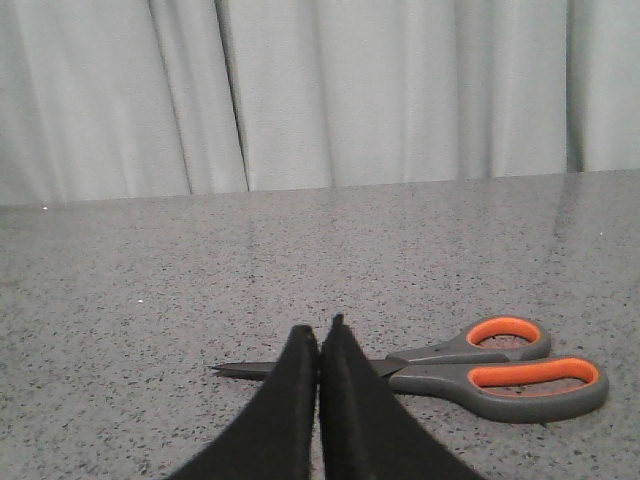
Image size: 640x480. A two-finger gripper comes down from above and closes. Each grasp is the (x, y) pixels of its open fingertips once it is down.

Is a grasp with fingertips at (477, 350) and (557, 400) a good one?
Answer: No

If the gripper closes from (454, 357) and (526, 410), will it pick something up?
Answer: No

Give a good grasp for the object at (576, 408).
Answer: [[449, 333], [596, 425]]

